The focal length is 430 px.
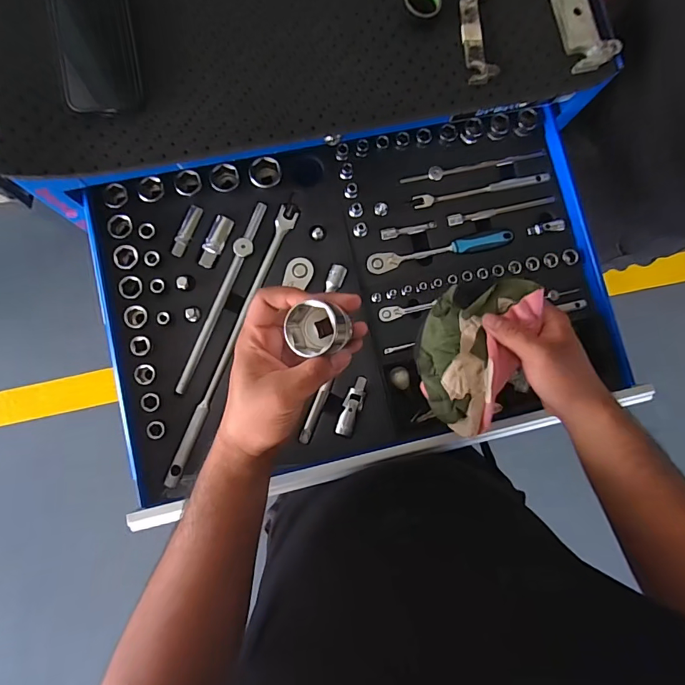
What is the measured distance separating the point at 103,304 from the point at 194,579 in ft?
1.04

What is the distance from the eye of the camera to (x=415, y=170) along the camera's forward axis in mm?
547

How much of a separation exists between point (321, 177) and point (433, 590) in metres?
0.48

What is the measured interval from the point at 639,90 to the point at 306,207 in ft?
1.46

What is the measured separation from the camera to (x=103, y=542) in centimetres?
142.2

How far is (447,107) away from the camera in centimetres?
47.8

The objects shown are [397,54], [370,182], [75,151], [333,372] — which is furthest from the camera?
[370,182]

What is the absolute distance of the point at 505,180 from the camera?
561 mm

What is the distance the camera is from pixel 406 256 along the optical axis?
0.54 metres

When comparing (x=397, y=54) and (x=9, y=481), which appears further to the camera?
(x=9, y=481)

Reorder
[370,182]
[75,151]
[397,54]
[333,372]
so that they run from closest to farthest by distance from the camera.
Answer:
[333,372] → [75,151] → [397,54] → [370,182]

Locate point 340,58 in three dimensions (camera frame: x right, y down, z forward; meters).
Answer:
(-0.002, -0.315, 0.470)

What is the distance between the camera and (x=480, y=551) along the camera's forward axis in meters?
0.43

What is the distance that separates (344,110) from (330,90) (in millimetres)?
27

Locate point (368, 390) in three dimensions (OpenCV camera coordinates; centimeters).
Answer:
(3.1, 5.7, 51.6)

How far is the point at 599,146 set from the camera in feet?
2.03

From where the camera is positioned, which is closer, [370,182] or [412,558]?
[412,558]

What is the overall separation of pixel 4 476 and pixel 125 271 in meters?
1.25

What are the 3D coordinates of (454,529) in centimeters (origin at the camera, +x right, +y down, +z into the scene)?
(11.6, 19.4, 45.2)

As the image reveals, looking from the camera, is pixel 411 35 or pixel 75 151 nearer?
pixel 75 151

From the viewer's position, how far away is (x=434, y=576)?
1.456ft

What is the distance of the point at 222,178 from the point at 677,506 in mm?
567

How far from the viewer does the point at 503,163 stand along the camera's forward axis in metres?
0.56
